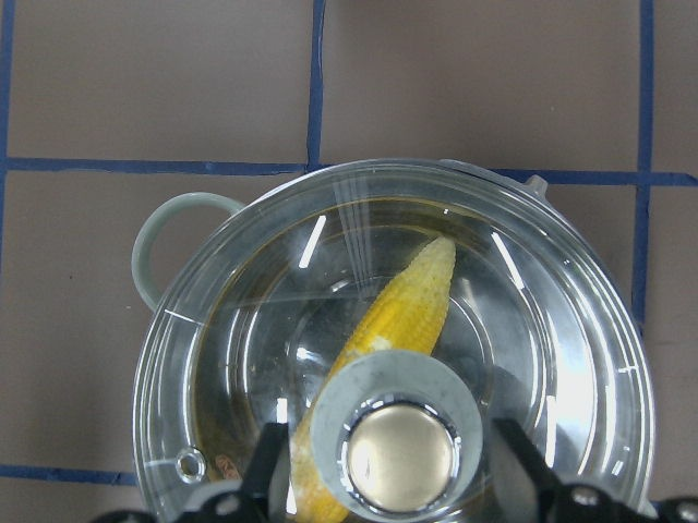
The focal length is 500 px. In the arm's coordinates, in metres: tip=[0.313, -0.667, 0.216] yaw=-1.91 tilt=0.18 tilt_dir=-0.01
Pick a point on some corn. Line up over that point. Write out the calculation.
Corn: at (406, 318)
Where the gripper would land: (389, 432)
Error right in the picture: about 0.011 m
Error up in the picture: about 0.036 m
Picture right, in the arm's axes = (cos(yaw), sin(yaw)) = (cos(-1.91), sin(-1.91)) = (-0.333, -0.943)
Picture up, in the arm's axes = (-sin(yaw), cos(yaw)) = (0.943, -0.333)
Move = error right * picture right + error up * picture up = 0.011 * (-0.333, -0.943) + 0.036 * (0.943, -0.333) = (0.030, -0.022) m
Target = tip + move = (0.313, -0.667) + (0.030, -0.022) = (0.343, -0.689) m
Length of the move = sqrt(0.030^2 + (-0.022)^2) = 0.037 m
Lined up before moving (within 0.02 m)? 0.037 >= 0.02, so no
